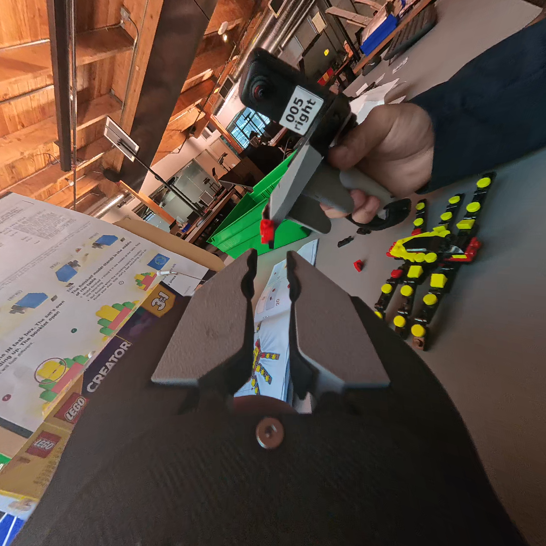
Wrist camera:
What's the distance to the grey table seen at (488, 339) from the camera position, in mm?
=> I'd estimate 133 mm.
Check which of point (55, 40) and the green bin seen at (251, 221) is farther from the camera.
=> Point (55, 40) is farther.
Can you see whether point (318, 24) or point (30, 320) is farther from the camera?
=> Point (318, 24).
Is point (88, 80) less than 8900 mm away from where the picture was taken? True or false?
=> true
